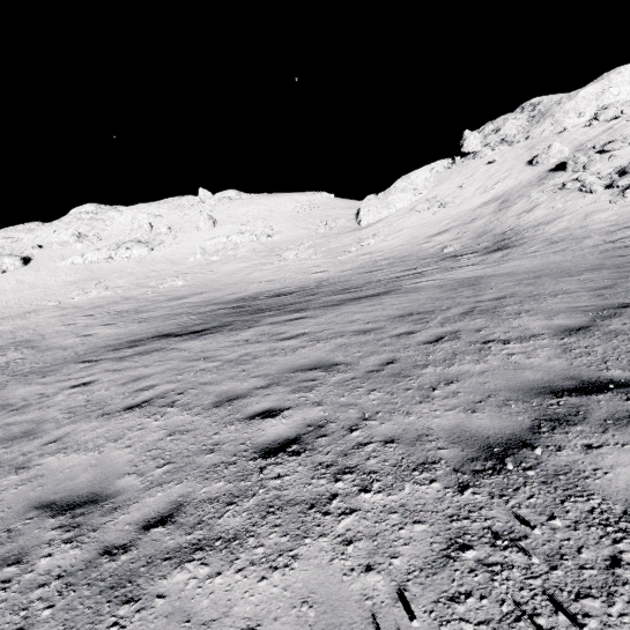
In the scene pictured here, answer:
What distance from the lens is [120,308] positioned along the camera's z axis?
3067 centimetres

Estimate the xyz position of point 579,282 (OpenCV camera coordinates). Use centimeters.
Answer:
(731, -93, 1062)

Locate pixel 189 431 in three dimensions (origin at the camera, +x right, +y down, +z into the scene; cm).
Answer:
(-182, 166, 530)

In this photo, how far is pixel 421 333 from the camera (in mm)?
7986

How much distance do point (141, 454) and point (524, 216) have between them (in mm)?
31881

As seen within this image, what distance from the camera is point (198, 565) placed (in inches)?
111

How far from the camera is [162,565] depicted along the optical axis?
2888 millimetres

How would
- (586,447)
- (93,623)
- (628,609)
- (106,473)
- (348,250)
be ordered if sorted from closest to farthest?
(628,609) < (93,623) < (586,447) < (106,473) < (348,250)

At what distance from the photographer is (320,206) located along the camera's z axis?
60453mm

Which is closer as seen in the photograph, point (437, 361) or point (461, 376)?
point (461, 376)

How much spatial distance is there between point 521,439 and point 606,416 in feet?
2.88

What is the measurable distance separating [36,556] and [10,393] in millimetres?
9971

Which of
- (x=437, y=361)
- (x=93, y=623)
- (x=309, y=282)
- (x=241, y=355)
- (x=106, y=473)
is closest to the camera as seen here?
(x=93, y=623)

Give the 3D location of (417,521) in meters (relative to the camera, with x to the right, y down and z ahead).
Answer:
(0.74, 1.49, 2.80)

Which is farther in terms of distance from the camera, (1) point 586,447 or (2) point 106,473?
(2) point 106,473

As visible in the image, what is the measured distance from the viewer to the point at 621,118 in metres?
35.4

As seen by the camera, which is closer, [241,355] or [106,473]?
[106,473]

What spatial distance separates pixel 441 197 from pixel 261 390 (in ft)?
143

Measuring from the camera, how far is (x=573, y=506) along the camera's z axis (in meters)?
2.66

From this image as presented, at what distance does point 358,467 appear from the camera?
3.57 meters

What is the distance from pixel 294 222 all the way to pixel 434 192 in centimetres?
1927

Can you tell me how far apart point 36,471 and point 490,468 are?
5.89 meters

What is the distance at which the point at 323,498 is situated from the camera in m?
3.24
